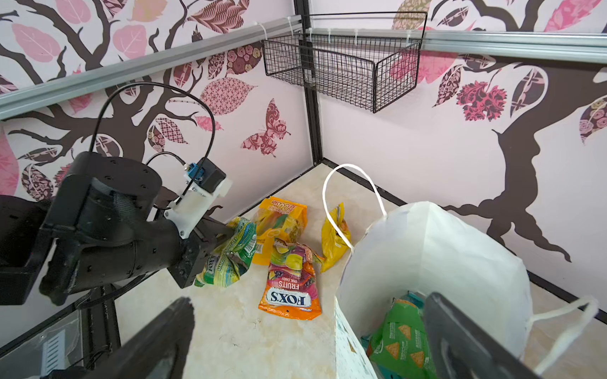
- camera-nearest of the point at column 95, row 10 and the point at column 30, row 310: The point at column 95, row 10.
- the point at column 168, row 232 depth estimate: 12 inches.
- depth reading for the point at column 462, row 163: 22 inches.
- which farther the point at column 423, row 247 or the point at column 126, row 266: The point at column 423, row 247.
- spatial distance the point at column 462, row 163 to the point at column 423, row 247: 11 inches.
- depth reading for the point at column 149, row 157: 23 inches.
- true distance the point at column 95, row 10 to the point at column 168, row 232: 17 inches.
